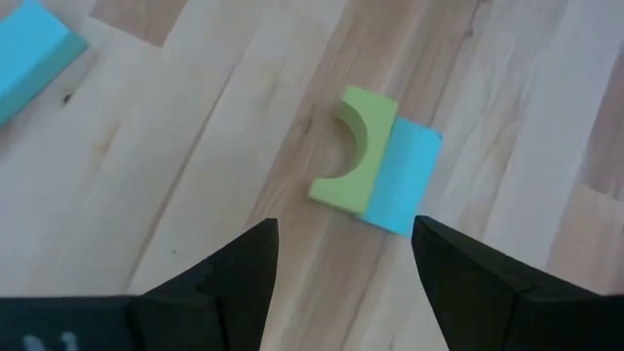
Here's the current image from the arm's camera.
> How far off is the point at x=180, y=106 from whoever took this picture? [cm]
~18.3 cm
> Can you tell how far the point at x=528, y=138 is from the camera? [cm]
~19.8 cm
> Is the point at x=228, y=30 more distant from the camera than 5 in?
Yes
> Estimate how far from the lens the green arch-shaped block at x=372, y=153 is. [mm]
~158 mm
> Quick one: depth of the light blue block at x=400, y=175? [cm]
~17.2 cm
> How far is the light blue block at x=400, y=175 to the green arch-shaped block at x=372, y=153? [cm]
~2.5 cm
